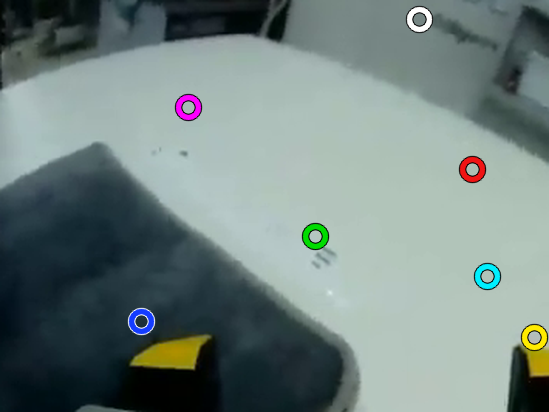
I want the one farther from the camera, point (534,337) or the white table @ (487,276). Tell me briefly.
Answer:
the white table @ (487,276)
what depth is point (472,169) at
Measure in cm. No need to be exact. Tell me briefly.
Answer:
It's 44 centimetres away.
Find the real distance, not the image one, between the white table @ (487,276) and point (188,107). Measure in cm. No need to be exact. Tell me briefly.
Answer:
Looks like 44 centimetres.
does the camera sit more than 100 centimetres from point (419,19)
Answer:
yes
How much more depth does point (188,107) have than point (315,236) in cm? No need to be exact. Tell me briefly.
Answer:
About 17 centimetres.
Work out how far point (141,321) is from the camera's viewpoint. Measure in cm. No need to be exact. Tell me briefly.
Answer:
Roughly 19 centimetres.
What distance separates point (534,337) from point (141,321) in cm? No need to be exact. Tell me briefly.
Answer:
Somewhere around 31 centimetres.
